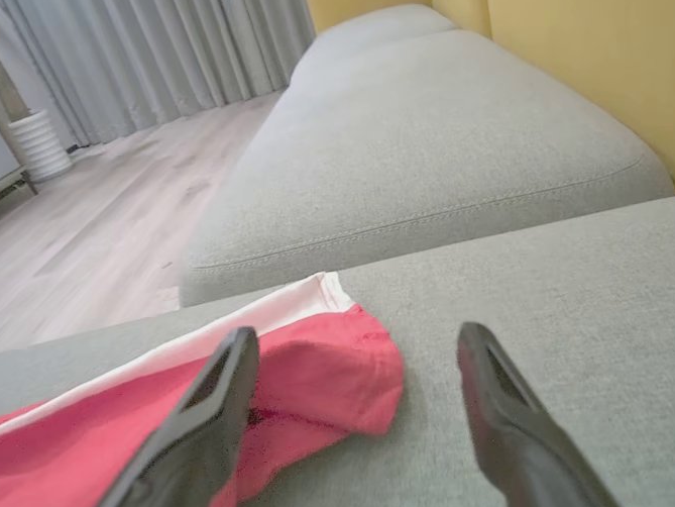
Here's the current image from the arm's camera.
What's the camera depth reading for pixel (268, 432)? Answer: 0.202 m.
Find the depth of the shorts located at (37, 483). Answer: 0.203 m.
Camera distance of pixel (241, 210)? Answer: 0.608 m.
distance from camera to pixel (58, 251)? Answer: 1.834 m.
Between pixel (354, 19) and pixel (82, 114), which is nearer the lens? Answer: Pixel (354, 19).
